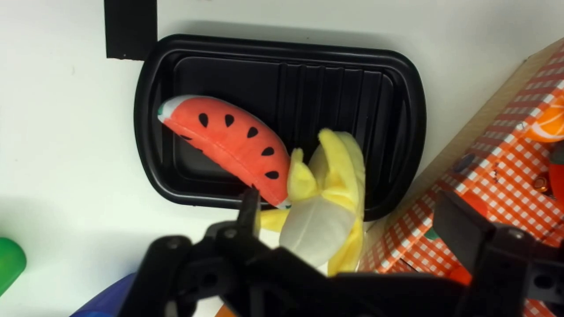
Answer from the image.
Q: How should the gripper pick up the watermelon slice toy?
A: Close the jaws gently across its narrow middle and lift it straight up, since it looks soft.
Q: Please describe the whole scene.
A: A black tray with a soft watermelon slice toy in it sits on a white surface, and a banana plush lies over the tray's edge near the dark gripper. To the right is something with an orange-and-white checked pattern, and parts of a green object and a blue object show at the lower left.
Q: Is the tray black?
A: Yes, the tray is black.
Q: What's the z-distance of the point at (74, 283) from the camera?
A: Looks like 37.6 centimetres.
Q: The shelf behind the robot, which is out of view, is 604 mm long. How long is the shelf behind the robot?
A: The shelf behind the robot is 604 mm long.
Q: Tell me how far into the scene the black oven tray near (282, 45) sits, measured from the camera.
A: Close to 28.2 centimetres.
